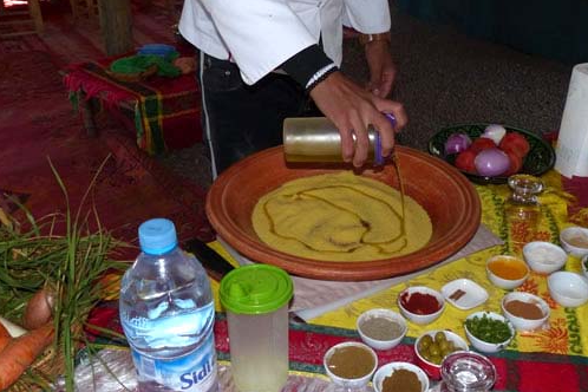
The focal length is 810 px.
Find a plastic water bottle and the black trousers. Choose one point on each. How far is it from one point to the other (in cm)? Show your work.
Plastic water bottle: pixel (174, 360), depth: about 92.6 cm
Black trousers: pixel (245, 110), depth: about 172.2 cm
Difference in the image plane: about 38.9 cm
Depth difference = 172.2 - 92.6 = 79.6 cm
Total distance = sqrt(difference in the image plane^2 + depth difference^2) = sqrt(38.9^2 + 79.6^2) = 88.6 cm
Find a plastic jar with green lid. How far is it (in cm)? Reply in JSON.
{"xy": [257, 326], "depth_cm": 104.8}
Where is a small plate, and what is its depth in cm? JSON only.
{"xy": [475, 131], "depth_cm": 175.6}
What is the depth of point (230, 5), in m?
1.324
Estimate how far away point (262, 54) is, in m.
1.343
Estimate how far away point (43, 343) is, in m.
1.046
